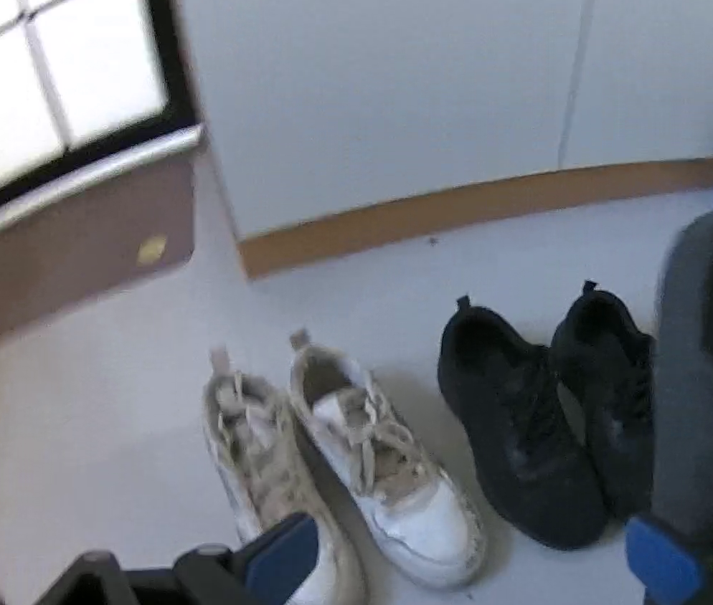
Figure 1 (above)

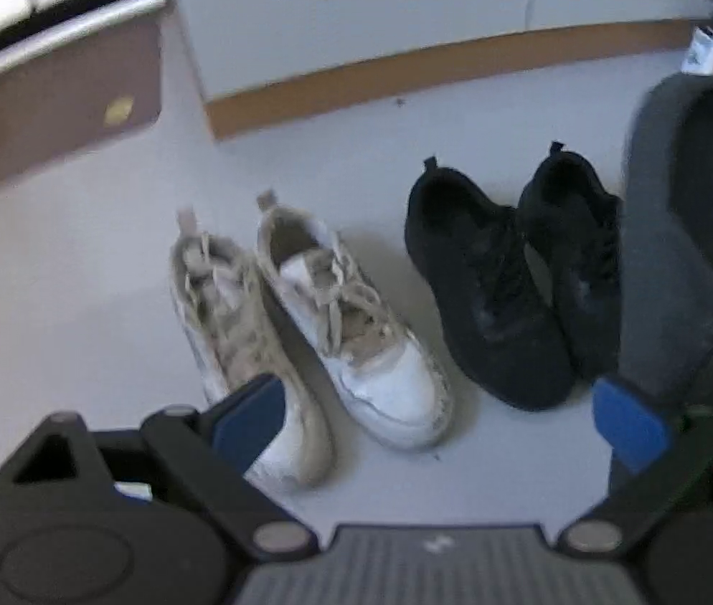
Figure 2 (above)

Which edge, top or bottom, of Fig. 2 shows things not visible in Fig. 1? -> Bottom.
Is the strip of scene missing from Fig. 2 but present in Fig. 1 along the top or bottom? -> Top.
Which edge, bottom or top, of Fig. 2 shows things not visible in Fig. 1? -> Bottom.
